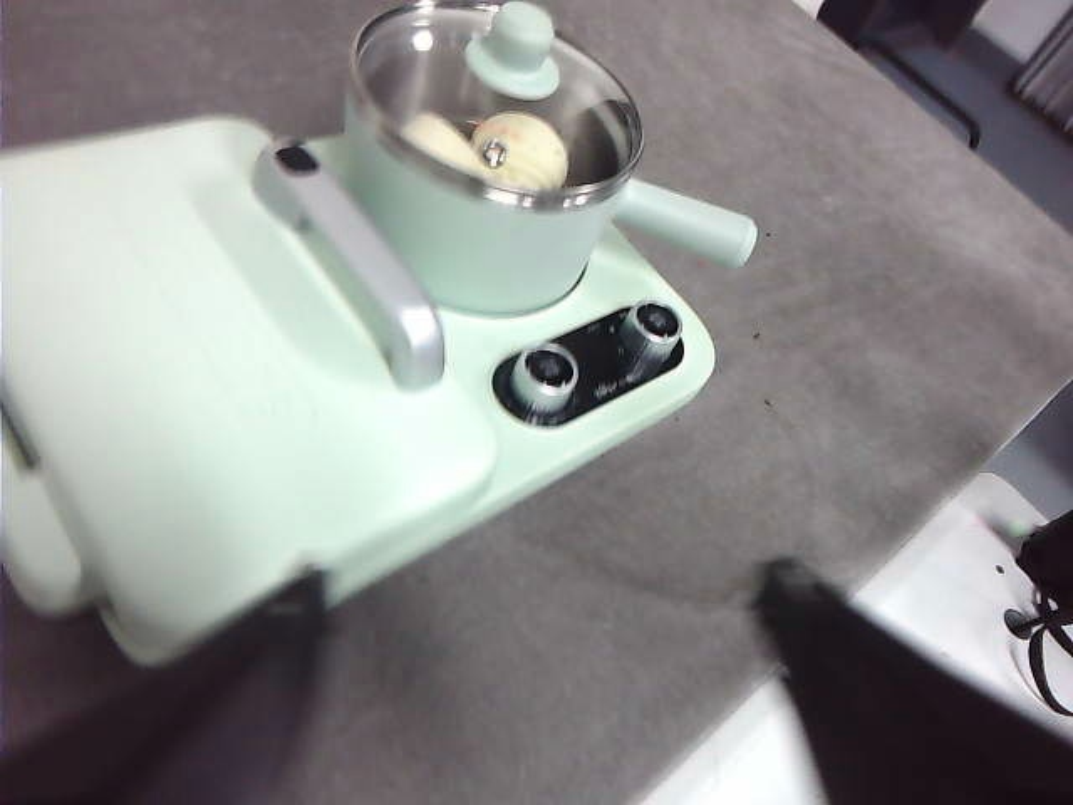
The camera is 14.7 inches above the work surface.
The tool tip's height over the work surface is 10.2 inches.
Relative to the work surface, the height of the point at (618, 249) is 2.2 inches.
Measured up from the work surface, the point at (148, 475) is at 3.4 inches.
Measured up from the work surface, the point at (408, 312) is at 4.8 inches.
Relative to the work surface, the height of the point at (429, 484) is 3.4 inches.
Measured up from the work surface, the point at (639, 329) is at 2.9 inches.
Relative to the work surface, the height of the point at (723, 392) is 0.0 inches.
